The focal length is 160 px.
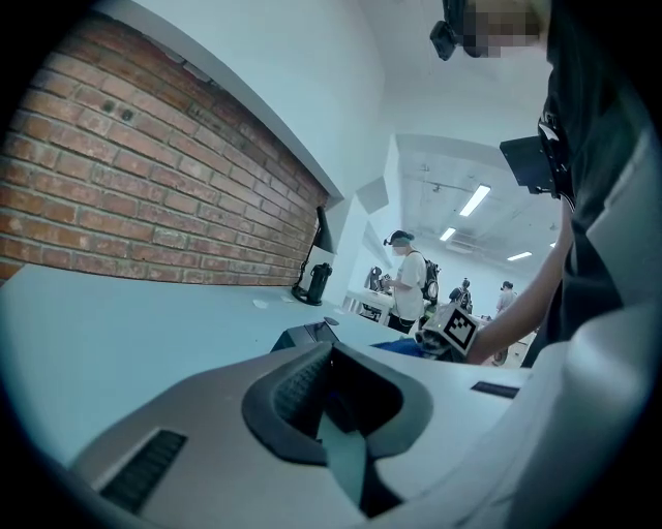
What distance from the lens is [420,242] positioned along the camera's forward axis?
199.24 inches

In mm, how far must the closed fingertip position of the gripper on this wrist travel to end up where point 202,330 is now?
358

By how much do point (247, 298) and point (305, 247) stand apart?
538 millimetres

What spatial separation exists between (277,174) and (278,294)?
580 millimetres

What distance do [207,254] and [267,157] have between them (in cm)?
47.6

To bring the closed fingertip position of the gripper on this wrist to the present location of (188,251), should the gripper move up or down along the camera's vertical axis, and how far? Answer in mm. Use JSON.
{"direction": "up", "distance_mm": 94}

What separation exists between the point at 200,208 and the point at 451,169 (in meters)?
3.391

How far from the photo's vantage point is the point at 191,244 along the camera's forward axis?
1.415 feet

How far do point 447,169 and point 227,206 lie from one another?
3.291 metres

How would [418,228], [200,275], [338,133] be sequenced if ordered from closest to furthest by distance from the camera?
[200,275], [338,133], [418,228]

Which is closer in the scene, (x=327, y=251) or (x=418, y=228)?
(x=327, y=251)

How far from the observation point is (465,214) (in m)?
2.997

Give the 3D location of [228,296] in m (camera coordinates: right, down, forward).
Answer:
(-0.374, 0.120, 0.503)

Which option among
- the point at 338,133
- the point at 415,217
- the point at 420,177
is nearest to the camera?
the point at 338,133

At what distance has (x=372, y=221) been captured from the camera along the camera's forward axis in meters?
1.748

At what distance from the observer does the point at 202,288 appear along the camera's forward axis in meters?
0.462

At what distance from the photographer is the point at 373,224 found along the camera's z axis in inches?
72.07

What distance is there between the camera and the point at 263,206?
0.648m

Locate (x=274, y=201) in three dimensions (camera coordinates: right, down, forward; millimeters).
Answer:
(-270, -295, 696)

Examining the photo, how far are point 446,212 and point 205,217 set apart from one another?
15.333 feet

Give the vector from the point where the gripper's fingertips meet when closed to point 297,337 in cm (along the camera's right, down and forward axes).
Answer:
(-6.7, 7.7, 14.6)

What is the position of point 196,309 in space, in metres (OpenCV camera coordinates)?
(-0.367, 0.126, 0.338)

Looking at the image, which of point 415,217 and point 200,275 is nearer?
point 200,275

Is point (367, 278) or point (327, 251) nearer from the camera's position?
point (327, 251)

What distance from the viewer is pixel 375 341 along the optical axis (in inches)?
21.34

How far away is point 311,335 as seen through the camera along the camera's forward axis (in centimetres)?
28.5

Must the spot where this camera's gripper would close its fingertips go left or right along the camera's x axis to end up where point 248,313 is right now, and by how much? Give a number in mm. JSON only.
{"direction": "left", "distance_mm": 266}
